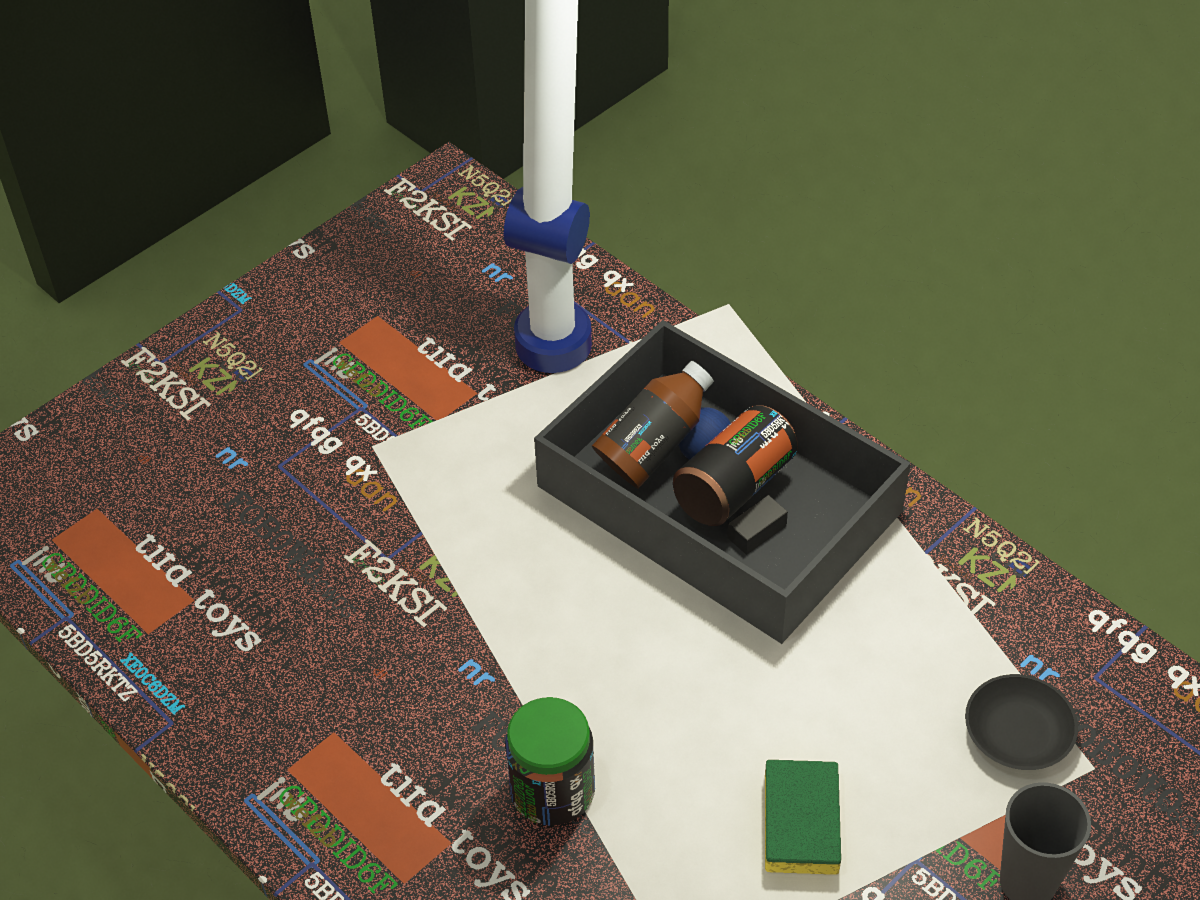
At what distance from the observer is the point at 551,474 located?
1.887 m

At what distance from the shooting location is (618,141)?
348.9 cm

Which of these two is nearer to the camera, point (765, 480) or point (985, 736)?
point (985, 736)

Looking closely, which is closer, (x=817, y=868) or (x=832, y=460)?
(x=817, y=868)

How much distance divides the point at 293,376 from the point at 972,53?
2015mm

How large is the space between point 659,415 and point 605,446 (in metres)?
0.060

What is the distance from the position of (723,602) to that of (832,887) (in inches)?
11.88

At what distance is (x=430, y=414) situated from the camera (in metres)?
1.985

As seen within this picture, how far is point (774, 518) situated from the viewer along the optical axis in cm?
185.6

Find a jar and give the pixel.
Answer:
[550,761]

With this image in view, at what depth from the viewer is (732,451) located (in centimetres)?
182.7

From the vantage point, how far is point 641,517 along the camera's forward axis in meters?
1.822

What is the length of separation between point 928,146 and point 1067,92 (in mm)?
305

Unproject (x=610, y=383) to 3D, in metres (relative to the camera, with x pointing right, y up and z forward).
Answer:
(0.010, 0.066, 1.924)

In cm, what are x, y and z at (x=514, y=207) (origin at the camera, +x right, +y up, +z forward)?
(-8.3, 23.6, 188.3)

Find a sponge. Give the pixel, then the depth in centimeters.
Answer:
(802,817), 165.3 centimeters

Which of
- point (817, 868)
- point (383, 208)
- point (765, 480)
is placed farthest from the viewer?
point (383, 208)

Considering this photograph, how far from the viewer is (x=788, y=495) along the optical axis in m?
1.904

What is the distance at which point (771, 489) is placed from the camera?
191.0 centimetres
